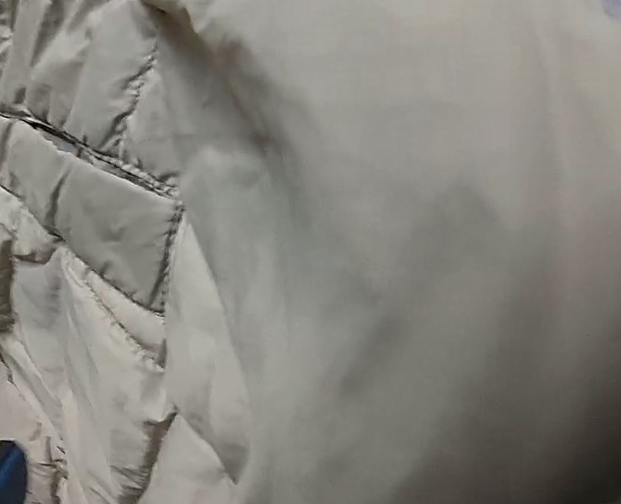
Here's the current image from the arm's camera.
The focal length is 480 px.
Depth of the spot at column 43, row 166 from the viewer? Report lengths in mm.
160 mm.
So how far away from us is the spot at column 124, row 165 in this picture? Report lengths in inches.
5.0 in.
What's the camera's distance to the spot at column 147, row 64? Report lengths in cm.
11.6 cm.
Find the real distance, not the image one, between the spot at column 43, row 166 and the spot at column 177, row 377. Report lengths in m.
0.104 m.
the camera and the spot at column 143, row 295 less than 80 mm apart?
Nope.
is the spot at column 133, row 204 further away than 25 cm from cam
Nope.
